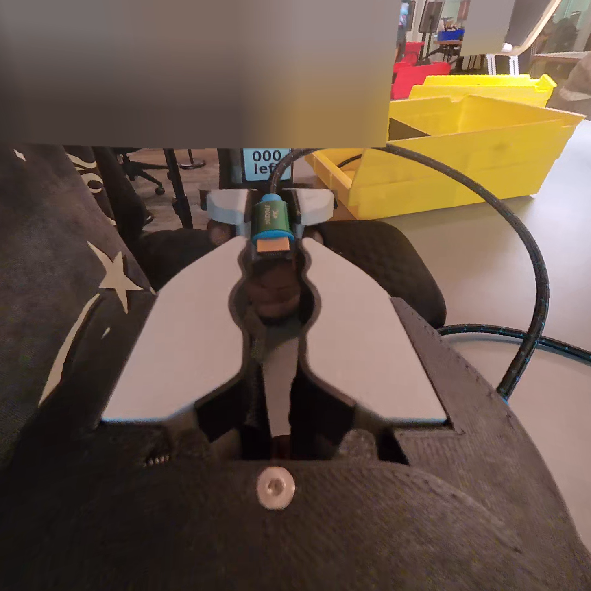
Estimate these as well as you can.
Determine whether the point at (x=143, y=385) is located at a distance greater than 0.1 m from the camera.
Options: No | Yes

No

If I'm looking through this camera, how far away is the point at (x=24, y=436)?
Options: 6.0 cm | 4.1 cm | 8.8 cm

6.0 cm

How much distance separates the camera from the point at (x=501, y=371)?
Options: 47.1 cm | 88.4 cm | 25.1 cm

25.1 cm

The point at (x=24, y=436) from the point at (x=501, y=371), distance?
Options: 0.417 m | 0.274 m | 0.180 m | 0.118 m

0.274 m

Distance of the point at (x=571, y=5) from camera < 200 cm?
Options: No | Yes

No

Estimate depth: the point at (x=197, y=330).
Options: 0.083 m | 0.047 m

0.083 m

